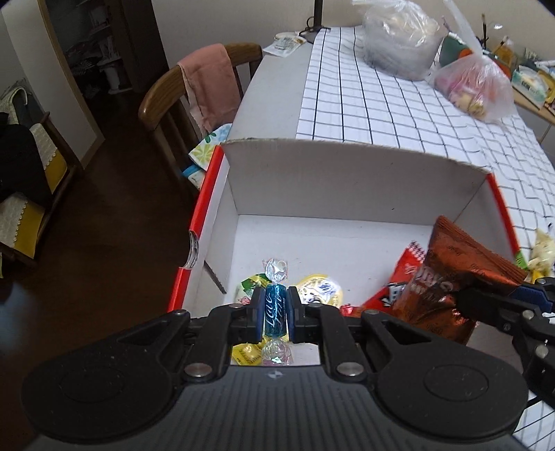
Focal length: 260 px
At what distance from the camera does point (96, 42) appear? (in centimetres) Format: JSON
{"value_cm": 186.2}

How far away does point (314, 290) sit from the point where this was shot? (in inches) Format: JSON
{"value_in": 9.8}

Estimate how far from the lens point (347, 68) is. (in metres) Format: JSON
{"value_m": 0.540}

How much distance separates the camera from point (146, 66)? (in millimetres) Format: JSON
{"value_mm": 2003}

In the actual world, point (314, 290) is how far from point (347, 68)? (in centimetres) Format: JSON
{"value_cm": 56.8}

